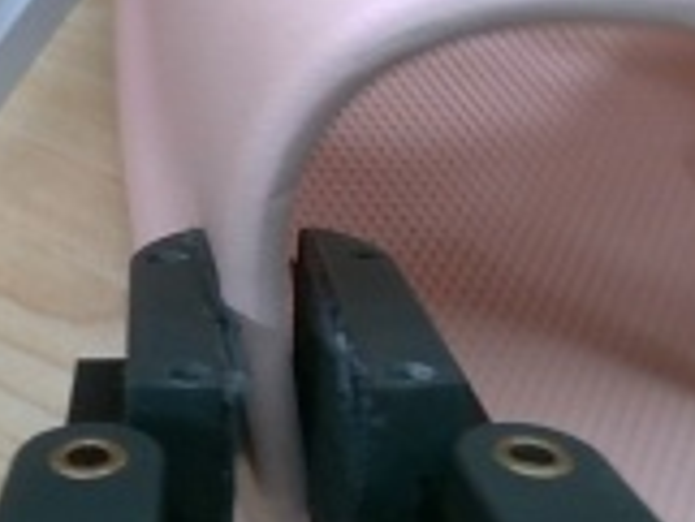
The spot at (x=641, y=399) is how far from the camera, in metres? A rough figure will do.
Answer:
Approximately 0.15 m.
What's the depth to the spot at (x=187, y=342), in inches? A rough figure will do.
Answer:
Approximately 3 in.
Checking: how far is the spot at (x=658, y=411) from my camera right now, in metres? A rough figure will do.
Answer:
Approximately 0.14 m.
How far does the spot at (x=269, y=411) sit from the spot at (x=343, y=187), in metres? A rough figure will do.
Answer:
Approximately 0.08 m.
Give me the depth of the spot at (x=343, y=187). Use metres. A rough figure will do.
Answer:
Approximately 0.17 m.
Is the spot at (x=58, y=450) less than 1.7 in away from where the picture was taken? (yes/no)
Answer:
No.
